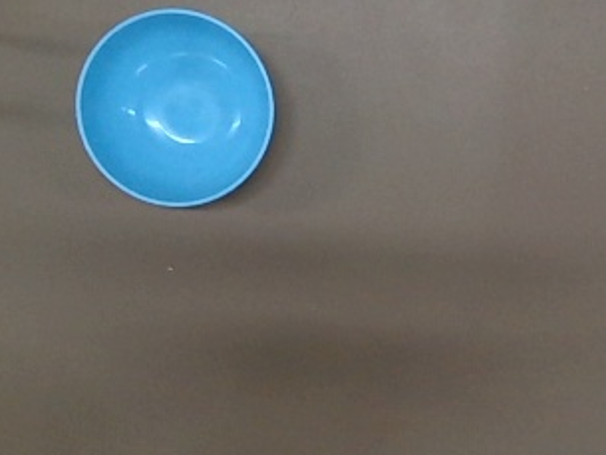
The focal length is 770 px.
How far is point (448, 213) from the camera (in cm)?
59.3
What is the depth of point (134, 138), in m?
0.56
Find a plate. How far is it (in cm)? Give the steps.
Location: (177, 108)
Edge pixels: (175, 8), (175, 205)
Size in pixels = 205 - 8 = 197 px
Physical size ≈ 13.9 cm
Depth = focal length × physical size / size in pixels = 770 × 13.9 / 197 = 54.3 cm
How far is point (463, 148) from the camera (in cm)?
58.7
